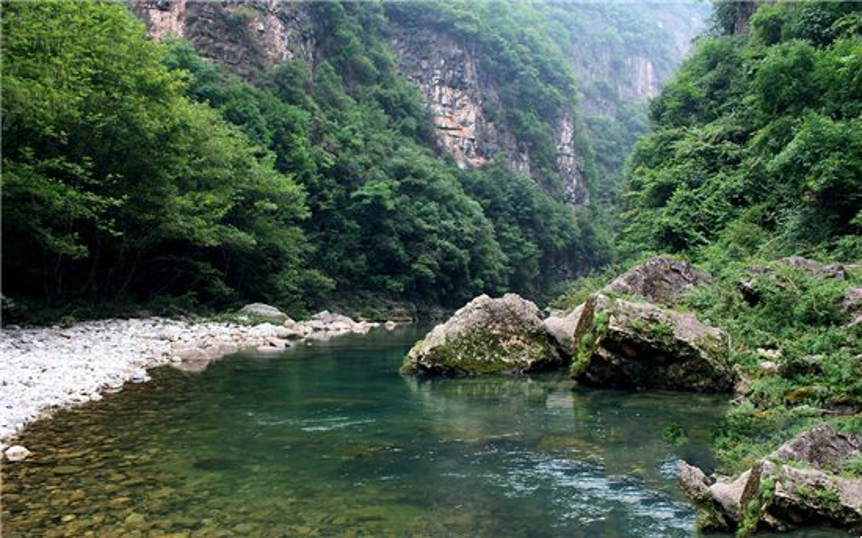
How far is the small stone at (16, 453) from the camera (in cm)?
666.8
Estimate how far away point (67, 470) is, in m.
6.375
